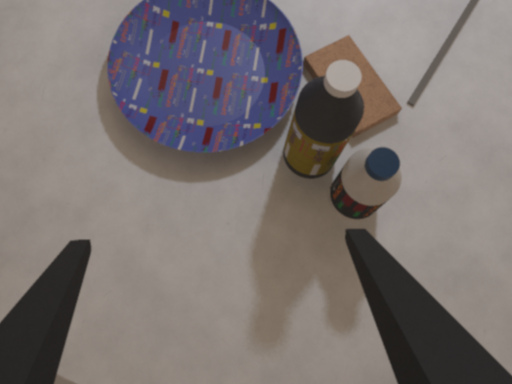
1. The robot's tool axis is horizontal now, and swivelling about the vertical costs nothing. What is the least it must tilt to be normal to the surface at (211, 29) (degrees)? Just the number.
90
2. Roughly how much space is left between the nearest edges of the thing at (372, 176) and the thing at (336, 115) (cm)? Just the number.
1.2
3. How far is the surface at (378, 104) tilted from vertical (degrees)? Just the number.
90
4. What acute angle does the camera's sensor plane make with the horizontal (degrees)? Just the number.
16
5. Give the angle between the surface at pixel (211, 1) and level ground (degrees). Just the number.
32
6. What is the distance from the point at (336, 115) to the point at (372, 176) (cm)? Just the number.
7.1
